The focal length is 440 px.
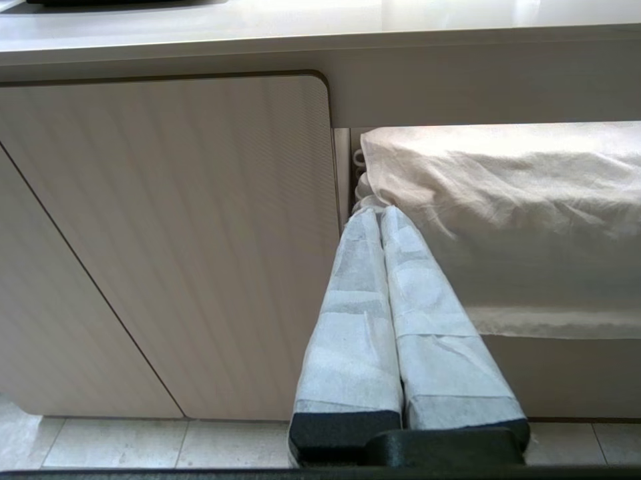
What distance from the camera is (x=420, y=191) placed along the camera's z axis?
0.753 meters

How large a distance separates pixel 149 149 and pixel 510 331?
639 mm

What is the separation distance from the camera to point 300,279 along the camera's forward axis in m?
0.684

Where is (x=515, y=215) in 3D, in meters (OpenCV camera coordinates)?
(0.332, -0.043, 0.725)

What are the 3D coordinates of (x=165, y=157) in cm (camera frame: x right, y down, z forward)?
(-18.9, -10.1, 54.4)

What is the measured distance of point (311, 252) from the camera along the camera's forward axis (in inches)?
25.26

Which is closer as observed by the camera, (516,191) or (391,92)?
(391,92)

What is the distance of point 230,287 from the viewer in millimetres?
709

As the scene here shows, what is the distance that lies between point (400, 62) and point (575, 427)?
3.221ft

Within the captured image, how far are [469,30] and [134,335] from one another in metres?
0.753

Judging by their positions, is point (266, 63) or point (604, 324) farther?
point (604, 324)

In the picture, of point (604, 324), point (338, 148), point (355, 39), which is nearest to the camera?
point (355, 39)

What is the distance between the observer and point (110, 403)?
106.2cm

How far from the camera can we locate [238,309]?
75.1cm

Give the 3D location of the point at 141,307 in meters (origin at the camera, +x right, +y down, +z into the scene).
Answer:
(-0.308, 0.116, 0.766)

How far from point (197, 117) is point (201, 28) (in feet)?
0.311

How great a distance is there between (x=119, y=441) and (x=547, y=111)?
116.6 centimetres

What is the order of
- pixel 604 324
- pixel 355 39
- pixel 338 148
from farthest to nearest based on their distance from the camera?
pixel 604 324
pixel 338 148
pixel 355 39

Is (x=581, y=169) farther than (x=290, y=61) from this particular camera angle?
Yes

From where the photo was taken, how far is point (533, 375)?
85.5 centimetres

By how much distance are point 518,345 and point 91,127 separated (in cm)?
76.2

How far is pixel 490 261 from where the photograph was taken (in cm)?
75.7

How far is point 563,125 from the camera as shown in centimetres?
78.7
